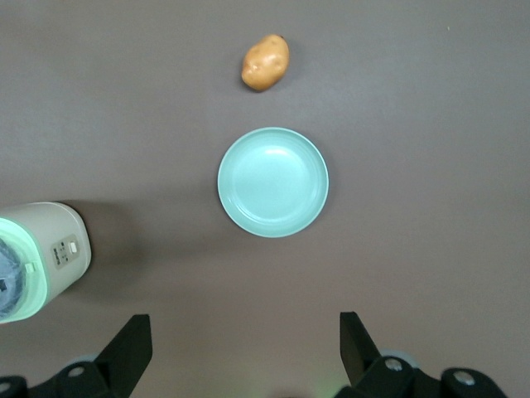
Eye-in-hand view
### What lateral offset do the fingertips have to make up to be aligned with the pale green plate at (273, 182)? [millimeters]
Right: 16 mm.

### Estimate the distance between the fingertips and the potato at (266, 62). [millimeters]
445 mm.

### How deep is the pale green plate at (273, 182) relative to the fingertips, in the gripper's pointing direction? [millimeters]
439 mm.

